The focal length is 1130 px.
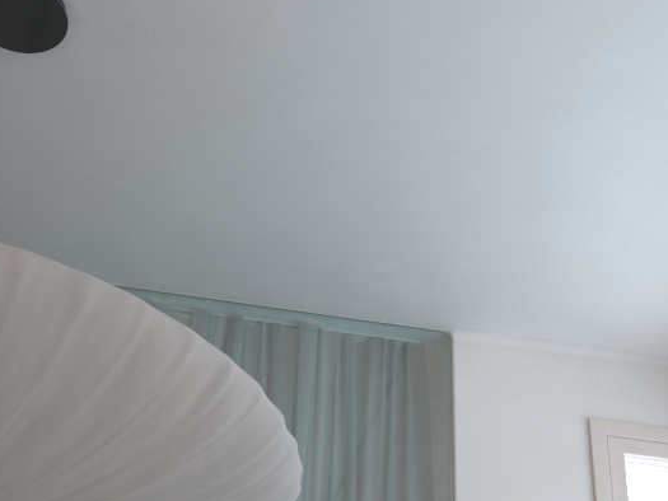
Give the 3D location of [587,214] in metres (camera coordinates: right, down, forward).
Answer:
(0.71, -0.10, 3.23)

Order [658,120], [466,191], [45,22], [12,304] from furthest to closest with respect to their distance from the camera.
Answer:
[466,191] → [658,120] → [45,22] → [12,304]

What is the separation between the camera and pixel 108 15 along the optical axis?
2689mm

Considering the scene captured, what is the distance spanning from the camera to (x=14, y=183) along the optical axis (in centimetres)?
322

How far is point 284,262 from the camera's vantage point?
348 cm

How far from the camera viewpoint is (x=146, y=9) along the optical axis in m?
2.67

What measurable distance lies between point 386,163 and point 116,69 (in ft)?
2.50

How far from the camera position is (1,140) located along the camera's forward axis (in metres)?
3.07

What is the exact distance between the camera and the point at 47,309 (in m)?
1.48

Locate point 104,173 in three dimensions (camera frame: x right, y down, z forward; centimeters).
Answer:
(-64, -22, 316)

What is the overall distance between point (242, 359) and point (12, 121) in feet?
3.45

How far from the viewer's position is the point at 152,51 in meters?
2.78

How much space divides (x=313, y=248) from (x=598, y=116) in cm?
95

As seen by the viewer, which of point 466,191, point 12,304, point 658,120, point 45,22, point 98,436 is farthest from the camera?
point 466,191

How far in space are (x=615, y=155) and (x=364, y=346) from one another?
42.2 inches

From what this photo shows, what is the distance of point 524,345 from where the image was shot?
12.4ft

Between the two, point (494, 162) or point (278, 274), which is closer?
point (494, 162)

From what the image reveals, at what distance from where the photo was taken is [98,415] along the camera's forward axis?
1588 mm

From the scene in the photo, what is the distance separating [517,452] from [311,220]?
1007 mm

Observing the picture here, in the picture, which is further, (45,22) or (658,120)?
(658,120)

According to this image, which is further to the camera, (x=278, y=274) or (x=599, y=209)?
(x=278, y=274)

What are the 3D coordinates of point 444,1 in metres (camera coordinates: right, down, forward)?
(0.25, -0.56, 2.62)

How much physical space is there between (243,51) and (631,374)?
1846 mm
